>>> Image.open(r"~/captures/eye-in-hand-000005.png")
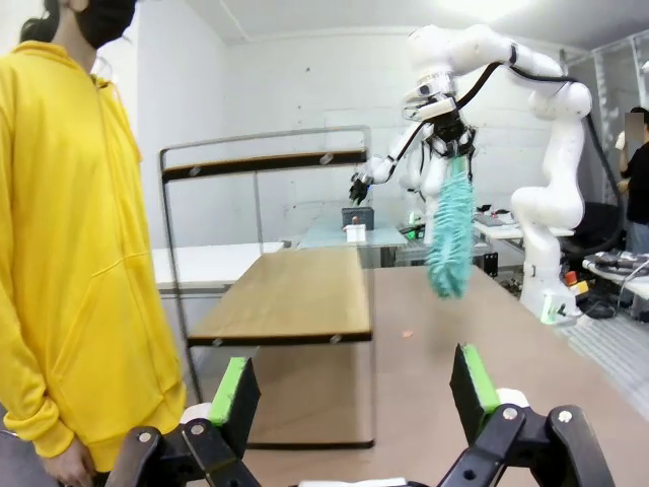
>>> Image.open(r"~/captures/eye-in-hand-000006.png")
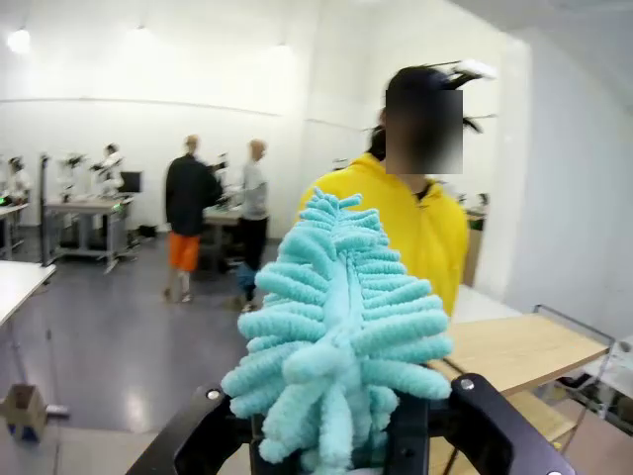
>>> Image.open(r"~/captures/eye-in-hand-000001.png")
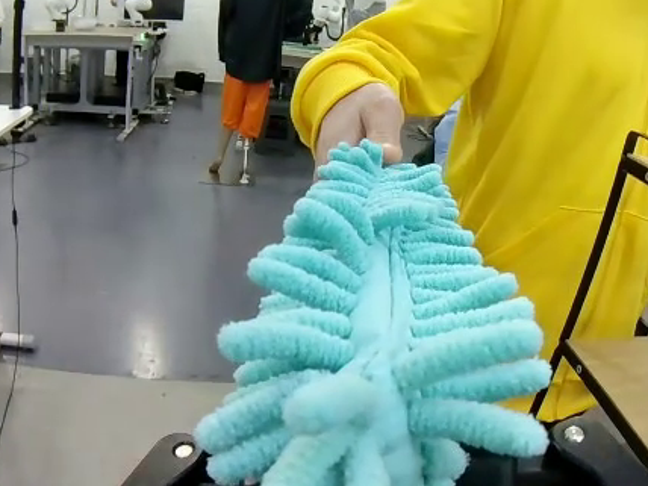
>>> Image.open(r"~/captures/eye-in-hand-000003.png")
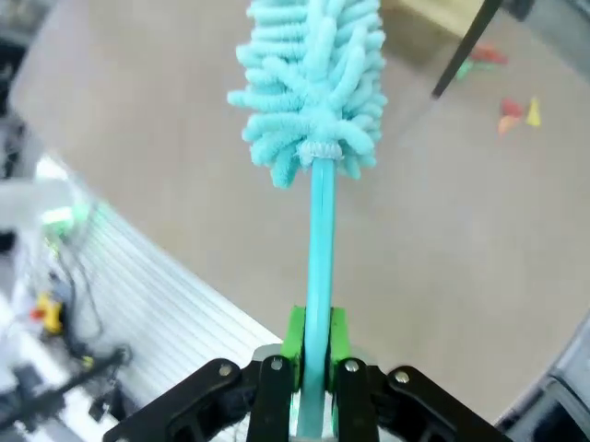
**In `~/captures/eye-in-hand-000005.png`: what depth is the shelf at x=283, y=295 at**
1.6 feet from the camera.

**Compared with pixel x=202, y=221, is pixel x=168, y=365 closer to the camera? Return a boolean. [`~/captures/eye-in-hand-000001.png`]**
true

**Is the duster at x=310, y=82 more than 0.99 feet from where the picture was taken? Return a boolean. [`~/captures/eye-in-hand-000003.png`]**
false

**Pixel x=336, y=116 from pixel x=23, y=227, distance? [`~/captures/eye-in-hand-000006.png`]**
roughly 20.8 feet

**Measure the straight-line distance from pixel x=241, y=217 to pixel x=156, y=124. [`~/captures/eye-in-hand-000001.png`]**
Roughly 6.7 feet.

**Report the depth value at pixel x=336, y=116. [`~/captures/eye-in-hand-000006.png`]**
It's roughly 21.1 feet from the lens.

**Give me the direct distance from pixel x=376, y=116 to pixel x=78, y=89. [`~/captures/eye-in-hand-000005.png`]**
Close to 11.2 feet.

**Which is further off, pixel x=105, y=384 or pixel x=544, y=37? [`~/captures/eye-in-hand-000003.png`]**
I'd go with pixel x=105, y=384.

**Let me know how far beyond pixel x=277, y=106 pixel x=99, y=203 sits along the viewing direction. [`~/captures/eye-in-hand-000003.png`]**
I'd say 1.7 feet.

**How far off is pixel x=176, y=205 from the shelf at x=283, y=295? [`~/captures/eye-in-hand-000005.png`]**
It comes to 6.7 feet.

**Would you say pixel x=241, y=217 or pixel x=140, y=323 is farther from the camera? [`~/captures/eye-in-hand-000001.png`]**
Pixel x=241, y=217 lies farther out.

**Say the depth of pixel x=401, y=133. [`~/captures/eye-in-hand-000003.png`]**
Roughly 1.3 feet from the viewpoint.

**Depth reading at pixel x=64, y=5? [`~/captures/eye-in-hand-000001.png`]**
About 13.6 feet.

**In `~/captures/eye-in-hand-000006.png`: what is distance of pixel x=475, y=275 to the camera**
I'd estimate 7.3 feet.

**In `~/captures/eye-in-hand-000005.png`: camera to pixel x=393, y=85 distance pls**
Its depth is about 11.4 feet.

